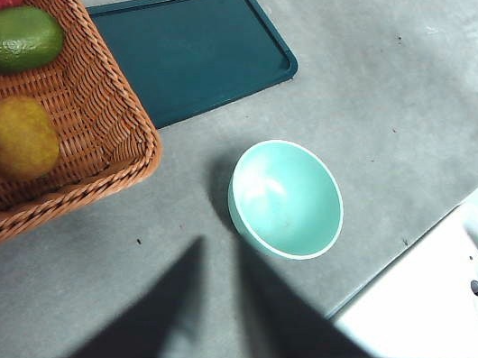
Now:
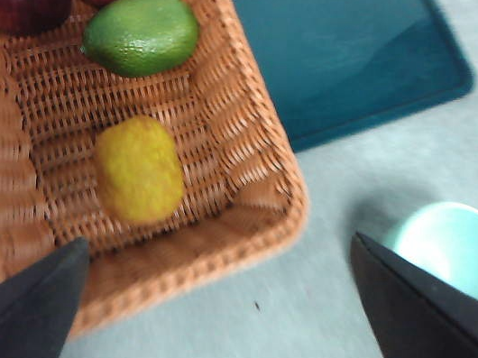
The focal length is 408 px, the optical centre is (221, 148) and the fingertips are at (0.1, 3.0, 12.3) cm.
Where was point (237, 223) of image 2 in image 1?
[110, 171]
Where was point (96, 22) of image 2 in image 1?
out of view
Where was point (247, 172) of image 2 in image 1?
[116, 136]
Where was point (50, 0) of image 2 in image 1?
out of view
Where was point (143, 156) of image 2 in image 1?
[20, 121]
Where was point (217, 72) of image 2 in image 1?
[82, 64]
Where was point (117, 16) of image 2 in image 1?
out of view
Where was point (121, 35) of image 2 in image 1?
out of view
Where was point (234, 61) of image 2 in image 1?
[93, 53]
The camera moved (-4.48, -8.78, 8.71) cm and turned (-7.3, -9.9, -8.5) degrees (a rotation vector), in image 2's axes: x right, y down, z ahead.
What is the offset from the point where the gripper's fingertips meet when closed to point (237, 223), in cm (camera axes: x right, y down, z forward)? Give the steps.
Match in image 1: (110, 171)
Lens distortion: small
Corrected for the turn = (110, 171) rotated by (7.3, 9.9, 8.5) degrees = (184, 108)
Shift in y = 108 - 223 = -115 px
Pixels from centre = 108 - 148 = -40 px
Depth = (focal length × move down - pixels from centre × move ahead) / shift = (408 × (-8.78) - (-40) × 8.71) / (-115) = (-3582.24 - (-348.4)) / (-115) = -3233.84 / (-115) = 28.1 cm
Right of the camera = (x - centre x) × depth / focal length = (237 - 221) × 28.1 / 408 = 1.1 cm
Down from the camera = (y - centre y) × depth / focal length = (223 - 148) × 28.1 / 408 = 5.2 cm
Offset = (right, down, depth) - fingertips = (1.1, 5.2, 28.1) - (0.1, 3.0, 12.3) = (1.0, 2.2, 15.8) cm
Would closing now pinch that exact spot? no
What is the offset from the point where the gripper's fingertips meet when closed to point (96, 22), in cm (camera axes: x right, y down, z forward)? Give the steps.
Match in image 1: out of view, so can't triangulate
Depth ≈ 28.0 cm
Right of the camera = (x - centre x) × depth / focal length = (96 - 221) × 28.0 / 408 = -8.6 cm
Down from the camera = (y - centre y) × depth / focal length = (22 - 148) × 28.0 / 408 = -8.6 cm
Offset = (right, down, depth) - fingertips = (-8.6, -8.6, 28.0) - (0.1, 3.0, 12.3) = (-8.7, -11.6, 15.7) cm
Would closing now pinch that exact spot? no
